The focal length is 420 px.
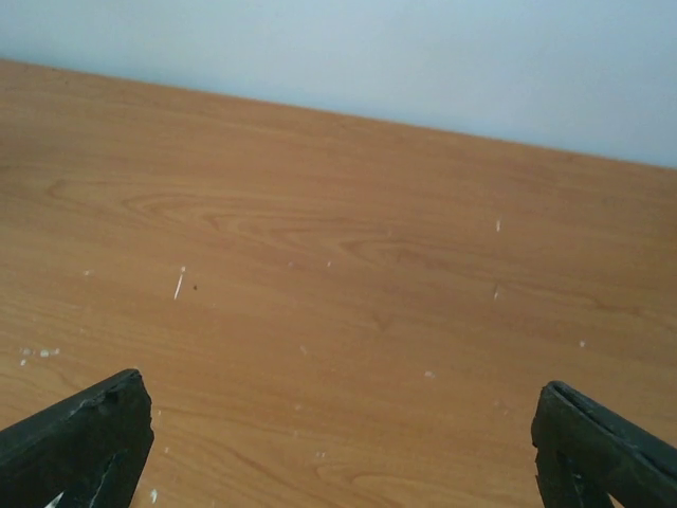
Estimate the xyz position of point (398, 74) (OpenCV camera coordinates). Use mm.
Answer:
(68, -199, 464)

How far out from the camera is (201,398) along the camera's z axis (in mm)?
320

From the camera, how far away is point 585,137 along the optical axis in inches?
18.22

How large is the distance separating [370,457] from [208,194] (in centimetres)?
30.1

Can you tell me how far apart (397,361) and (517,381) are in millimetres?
95

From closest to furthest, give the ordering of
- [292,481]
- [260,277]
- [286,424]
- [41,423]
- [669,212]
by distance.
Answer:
[41,423] → [292,481] → [286,424] → [260,277] → [669,212]

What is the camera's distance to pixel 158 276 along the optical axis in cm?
38.3

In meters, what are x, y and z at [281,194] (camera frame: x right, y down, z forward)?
(-0.059, -0.061, 0.438)

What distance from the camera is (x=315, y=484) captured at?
286 millimetres

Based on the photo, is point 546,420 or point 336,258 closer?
point 546,420

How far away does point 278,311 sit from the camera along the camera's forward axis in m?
0.36

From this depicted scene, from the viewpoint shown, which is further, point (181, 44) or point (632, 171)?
point (181, 44)

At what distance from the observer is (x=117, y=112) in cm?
52.1

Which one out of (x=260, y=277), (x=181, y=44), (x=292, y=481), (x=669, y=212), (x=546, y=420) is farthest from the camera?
(x=181, y=44)

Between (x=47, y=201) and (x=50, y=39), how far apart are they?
0.914 feet

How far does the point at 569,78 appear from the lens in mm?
415

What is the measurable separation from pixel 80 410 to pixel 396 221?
36.2 centimetres

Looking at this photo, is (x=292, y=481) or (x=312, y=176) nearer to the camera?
(x=292, y=481)

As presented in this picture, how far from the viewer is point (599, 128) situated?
45.1 centimetres

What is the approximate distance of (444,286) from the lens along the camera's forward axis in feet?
1.22

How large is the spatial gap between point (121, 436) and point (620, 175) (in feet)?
1.71

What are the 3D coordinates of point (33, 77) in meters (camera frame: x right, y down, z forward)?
(-0.425, -0.243, 0.570)

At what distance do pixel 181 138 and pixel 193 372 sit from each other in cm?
29.0
